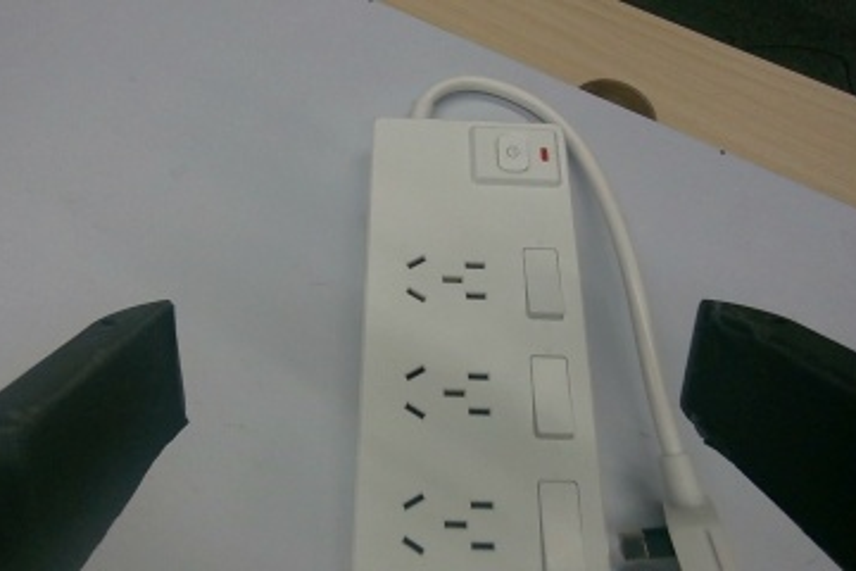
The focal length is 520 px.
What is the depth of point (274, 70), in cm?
26.6
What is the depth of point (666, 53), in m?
0.298
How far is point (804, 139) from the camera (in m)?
0.278
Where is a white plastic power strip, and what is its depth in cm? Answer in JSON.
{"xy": [479, 472], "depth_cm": 17.7}
